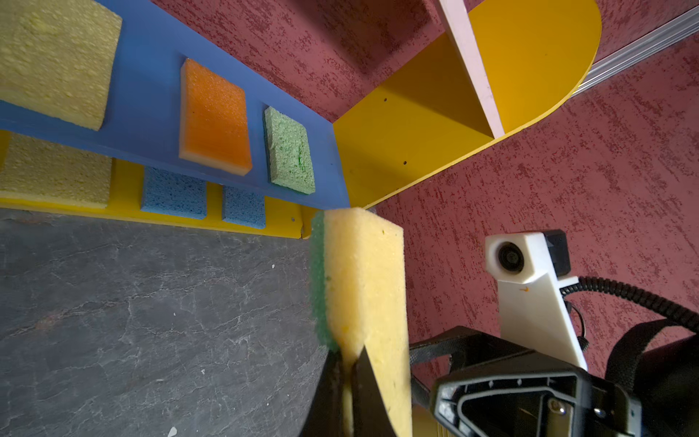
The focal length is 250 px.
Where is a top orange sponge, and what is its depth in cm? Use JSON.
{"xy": [214, 141], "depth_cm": 26.5}
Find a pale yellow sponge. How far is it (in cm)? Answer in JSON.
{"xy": [59, 37], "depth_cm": 19.2}
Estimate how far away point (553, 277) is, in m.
0.155
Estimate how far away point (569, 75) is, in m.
0.295
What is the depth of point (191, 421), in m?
0.298
